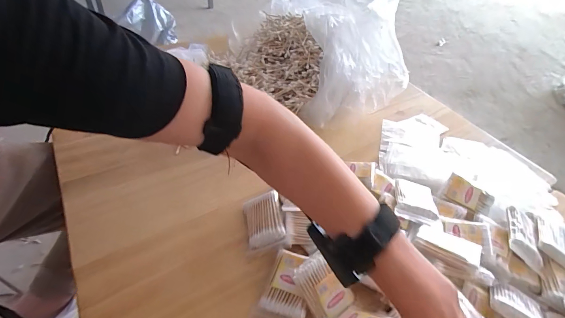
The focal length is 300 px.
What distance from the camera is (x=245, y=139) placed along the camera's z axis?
0.250 meters

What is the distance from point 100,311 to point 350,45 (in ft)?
1.715

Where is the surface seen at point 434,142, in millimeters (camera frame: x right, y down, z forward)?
(295, -32, 592)

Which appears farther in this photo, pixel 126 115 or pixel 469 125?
pixel 469 125

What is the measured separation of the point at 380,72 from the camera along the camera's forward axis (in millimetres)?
589

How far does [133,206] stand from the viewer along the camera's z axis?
45.0cm

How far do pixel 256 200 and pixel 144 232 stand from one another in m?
0.161

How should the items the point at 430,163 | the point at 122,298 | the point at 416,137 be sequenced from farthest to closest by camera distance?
the point at 416,137 > the point at 430,163 > the point at 122,298

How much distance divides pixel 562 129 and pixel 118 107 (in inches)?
83.22

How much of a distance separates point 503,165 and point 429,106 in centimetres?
21.3

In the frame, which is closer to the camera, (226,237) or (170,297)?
(170,297)

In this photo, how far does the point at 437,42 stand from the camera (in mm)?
2114

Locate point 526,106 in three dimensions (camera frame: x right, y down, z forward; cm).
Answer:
(137.1, -29.2, 171.0)

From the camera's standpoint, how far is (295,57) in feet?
2.167

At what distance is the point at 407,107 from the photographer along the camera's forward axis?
69.7cm

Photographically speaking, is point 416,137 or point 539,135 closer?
point 416,137

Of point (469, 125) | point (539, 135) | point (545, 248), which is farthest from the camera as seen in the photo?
point (539, 135)

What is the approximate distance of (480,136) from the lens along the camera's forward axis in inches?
25.75

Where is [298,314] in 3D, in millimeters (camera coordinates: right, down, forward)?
(18, 177, 347)

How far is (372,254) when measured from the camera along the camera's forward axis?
235 mm

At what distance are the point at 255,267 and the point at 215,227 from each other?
0.269ft

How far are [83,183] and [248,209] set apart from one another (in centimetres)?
26.1

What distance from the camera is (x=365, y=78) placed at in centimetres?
55.7
